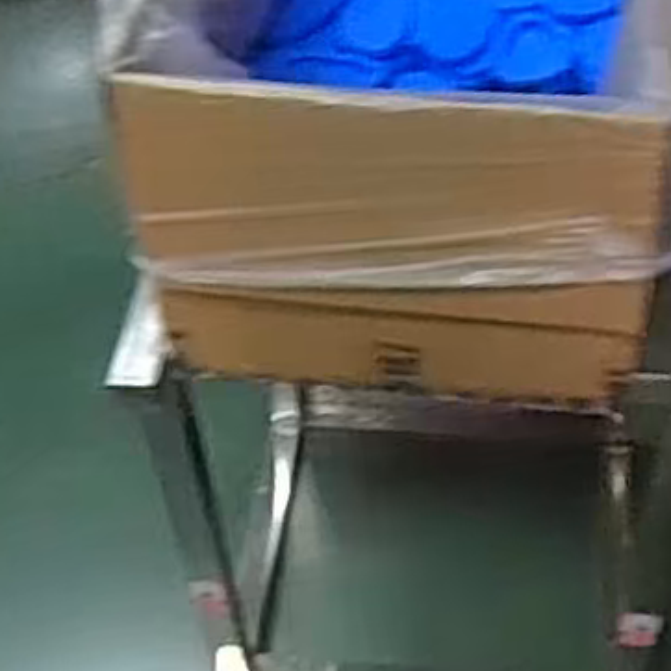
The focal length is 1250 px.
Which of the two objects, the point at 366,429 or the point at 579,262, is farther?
the point at 366,429

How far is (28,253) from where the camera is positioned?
2044mm

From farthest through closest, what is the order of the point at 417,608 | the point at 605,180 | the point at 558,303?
the point at 417,608, the point at 558,303, the point at 605,180

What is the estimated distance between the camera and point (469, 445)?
1.69 m

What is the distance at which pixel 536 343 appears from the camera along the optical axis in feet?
3.06

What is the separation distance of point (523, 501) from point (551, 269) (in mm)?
854

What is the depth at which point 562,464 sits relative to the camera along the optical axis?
1.60 metres

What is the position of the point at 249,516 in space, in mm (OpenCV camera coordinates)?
(-114, 242, 1712)

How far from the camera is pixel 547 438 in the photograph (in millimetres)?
1614

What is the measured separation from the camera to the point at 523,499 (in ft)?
5.38

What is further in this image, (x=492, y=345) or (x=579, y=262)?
(x=492, y=345)

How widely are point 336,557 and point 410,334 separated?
35.02 inches

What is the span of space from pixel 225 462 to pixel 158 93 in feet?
3.14

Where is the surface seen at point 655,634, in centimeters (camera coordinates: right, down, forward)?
(33.3, 31.0, 129.8)

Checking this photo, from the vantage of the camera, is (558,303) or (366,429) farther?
(366,429)

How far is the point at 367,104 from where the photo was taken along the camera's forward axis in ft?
2.58

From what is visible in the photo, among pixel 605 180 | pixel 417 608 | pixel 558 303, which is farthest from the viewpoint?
pixel 417 608

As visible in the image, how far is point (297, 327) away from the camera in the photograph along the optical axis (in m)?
0.96

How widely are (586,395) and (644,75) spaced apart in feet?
0.86

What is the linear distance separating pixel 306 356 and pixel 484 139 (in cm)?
25.9

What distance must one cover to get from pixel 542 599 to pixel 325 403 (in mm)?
411

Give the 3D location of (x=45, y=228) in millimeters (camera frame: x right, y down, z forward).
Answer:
(-471, -176, 2074)

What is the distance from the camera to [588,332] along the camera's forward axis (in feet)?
3.02
